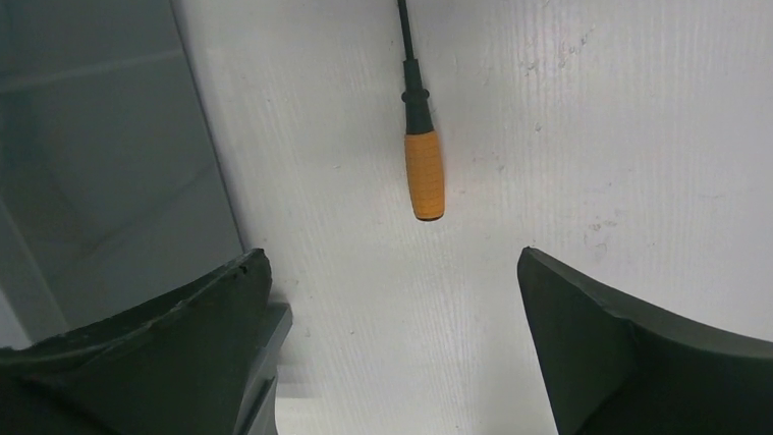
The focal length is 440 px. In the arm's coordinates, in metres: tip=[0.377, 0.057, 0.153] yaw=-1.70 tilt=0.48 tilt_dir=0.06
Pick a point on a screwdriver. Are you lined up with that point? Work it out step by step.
Screwdriver: at (424, 158)
Going straight down, the gripper lands at: (417, 149)
Offset right in the image ≈ 0.004 m
Offset up in the image ≈ -0.006 m
Image right, in the arm's axes = (cos(yaw), sin(yaw)) = (cos(-1.70), sin(-1.70)) = (-0.129, -0.992)
Image up, in the arm's axes = (-sin(yaw), cos(yaw)) = (0.992, -0.129)
Move = offset right * image right + offset up * image up = 0.004 * (-0.129, -0.992) + (-0.006) * (0.992, -0.129) = (-0.006, -0.003) m
Goal = tip + move = (0.377, 0.057) + (-0.006, -0.003) = (0.371, 0.054) m
Length of the move = sqrt((-0.006)^2 + (-0.003)^2) = 0.007 m
Lined up (within 0.02 m)? 0.007 < 0.02, so yes
